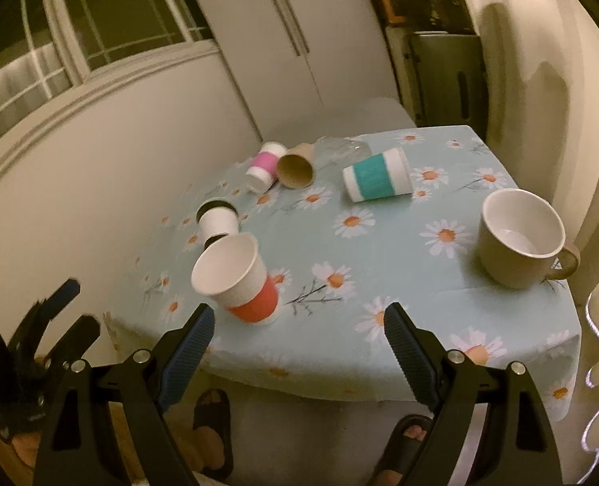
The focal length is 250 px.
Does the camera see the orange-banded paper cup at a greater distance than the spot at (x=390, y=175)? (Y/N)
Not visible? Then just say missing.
N

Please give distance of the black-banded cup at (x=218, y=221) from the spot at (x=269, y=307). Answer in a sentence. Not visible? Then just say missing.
Going straight from the black-banded cup at (x=218, y=221) to the spot at (x=269, y=307) covers 16.8 cm.

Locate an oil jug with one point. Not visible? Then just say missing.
missing

